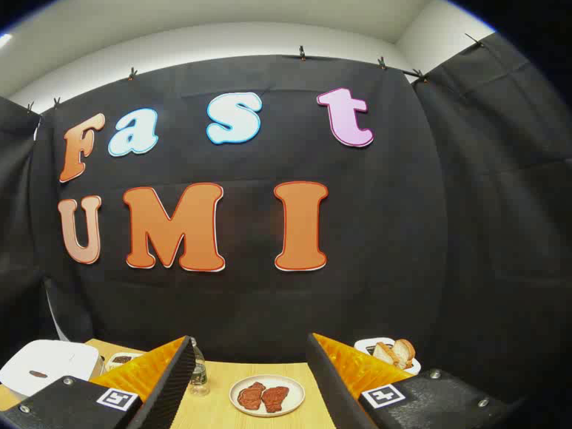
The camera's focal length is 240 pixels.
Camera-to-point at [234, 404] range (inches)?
Approximately 16 inches
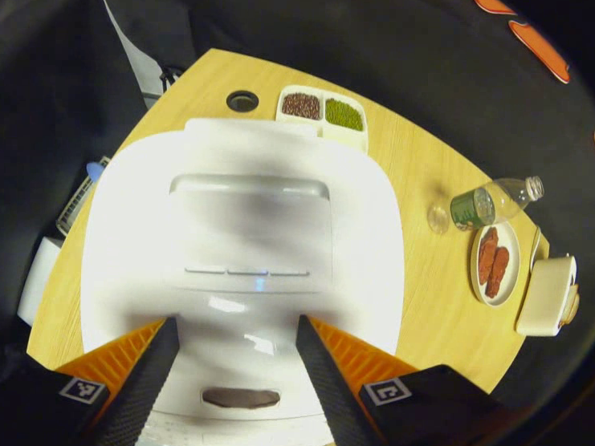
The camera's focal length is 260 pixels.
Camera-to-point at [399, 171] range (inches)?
Approximately 17 inches
